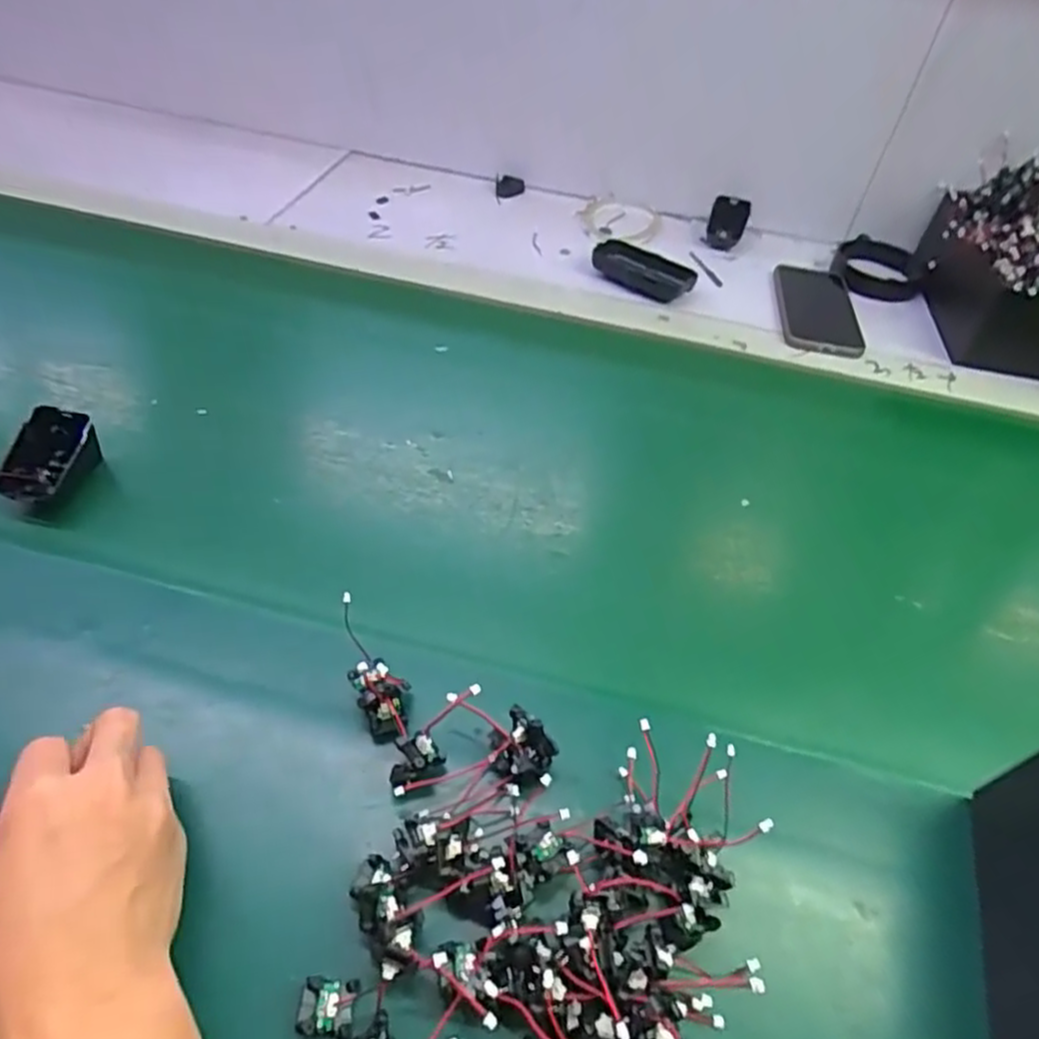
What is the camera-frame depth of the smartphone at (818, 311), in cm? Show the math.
Edge pixels: (819, 271), (819, 352)
Physical size across the view ≈ 8.4 cm
Size in the image = 352 − 271 = 81 px
Focal length ≈ 700 px
Depth = focal length × physical size / size in the image = 700 × 8.4 / 81 = 72.6 cm
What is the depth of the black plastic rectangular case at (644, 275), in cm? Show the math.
Edge pixels: (592, 250), (690, 290)
Physical size across the view ≈ 11.1 cm
Size in the image = √((690 − 592)² + (290 − 250)²) = 106 px
Depth = focal length × physical size / size in the image = 700 × 11.1 / 106 = 73.3 cm
